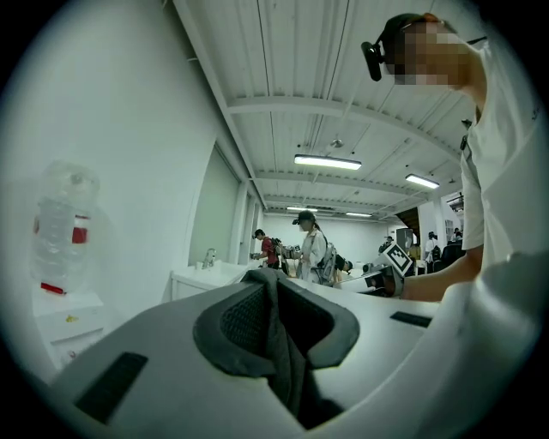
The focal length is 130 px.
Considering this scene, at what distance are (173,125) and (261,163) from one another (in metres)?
2.179

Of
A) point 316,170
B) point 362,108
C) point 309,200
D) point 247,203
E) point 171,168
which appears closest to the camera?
point 171,168

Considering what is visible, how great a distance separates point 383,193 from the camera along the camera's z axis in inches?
130.52

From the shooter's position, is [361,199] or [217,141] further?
[361,199]

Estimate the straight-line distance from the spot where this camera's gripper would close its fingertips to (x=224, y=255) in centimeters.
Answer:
268.3

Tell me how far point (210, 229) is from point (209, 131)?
1402mm

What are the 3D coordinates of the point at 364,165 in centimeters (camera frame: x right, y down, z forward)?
(201.9, -110.3, 234.9)

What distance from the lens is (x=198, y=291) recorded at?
92.6cm

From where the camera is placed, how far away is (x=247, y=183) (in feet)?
10.541

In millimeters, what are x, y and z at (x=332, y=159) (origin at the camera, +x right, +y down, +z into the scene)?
(1002, -928, 1933)

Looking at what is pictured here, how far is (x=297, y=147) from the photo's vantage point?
2217mm

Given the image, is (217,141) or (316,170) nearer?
(217,141)

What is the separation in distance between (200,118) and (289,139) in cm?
145.9

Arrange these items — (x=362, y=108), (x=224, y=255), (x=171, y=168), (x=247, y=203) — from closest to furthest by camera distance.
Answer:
(x=171, y=168) → (x=362, y=108) → (x=224, y=255) → (x=247, y=203)

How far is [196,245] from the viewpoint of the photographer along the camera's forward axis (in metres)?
1.558

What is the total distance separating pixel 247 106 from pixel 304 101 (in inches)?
27.39

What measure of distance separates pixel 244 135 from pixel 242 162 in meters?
0.676

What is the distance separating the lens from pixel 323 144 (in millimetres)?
2038

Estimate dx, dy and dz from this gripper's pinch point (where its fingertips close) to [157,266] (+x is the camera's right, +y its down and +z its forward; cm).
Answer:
(-93.4, 35.7, 69.6)

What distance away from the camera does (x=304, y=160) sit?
6.735ft

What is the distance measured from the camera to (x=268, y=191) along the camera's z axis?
13.990 ft

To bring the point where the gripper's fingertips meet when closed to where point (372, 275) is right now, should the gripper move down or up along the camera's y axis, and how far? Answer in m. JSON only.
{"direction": "down", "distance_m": 0.056}

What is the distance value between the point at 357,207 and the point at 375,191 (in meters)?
1.010

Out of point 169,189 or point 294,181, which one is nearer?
point 169,189

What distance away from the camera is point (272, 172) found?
3.179m

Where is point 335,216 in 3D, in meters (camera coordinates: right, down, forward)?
(2.369, 0.027, 4.507)

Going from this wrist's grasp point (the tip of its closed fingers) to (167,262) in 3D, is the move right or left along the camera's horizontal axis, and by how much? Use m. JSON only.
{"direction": "left", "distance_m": 0.925}
